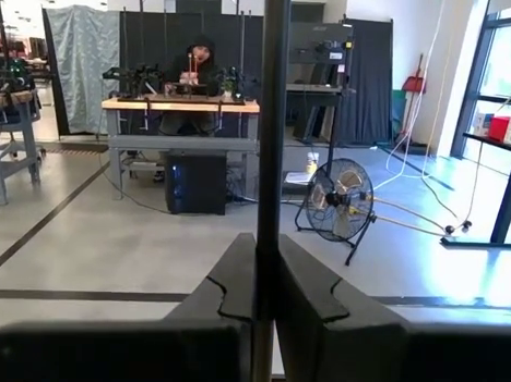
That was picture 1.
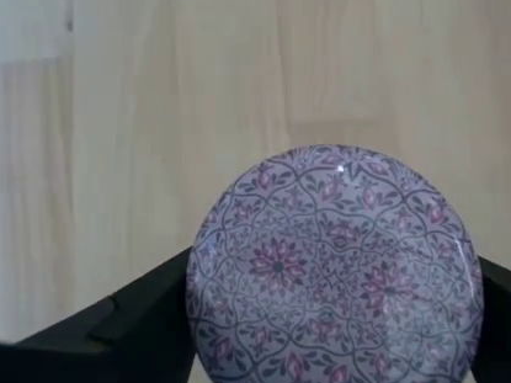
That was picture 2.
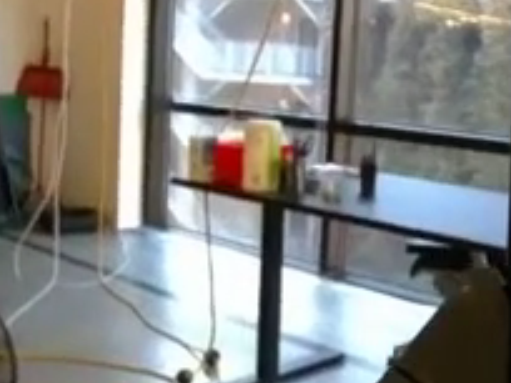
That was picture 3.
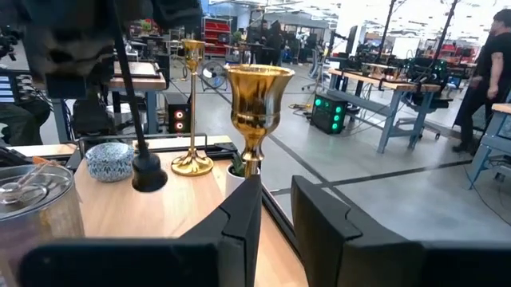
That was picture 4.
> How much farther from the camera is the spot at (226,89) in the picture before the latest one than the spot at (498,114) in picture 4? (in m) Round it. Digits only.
2.6
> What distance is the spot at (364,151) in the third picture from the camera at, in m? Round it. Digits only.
4.2
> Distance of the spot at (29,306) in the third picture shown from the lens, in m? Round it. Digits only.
3.9
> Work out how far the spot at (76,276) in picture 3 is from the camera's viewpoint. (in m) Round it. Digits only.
4.4
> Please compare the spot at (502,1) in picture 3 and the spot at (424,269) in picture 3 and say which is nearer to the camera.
spot at (424,269) in picture 3
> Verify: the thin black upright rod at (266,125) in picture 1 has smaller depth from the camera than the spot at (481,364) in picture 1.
no
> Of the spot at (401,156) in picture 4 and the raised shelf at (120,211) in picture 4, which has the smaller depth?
raised shelf at (120,211) in picture 4
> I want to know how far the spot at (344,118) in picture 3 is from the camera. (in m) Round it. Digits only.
4.3
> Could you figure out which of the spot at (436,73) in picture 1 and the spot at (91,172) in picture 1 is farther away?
spot at (436,73) in picture 1
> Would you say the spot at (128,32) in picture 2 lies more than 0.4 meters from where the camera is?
no
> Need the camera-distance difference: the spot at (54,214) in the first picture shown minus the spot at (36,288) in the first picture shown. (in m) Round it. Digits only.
0.8
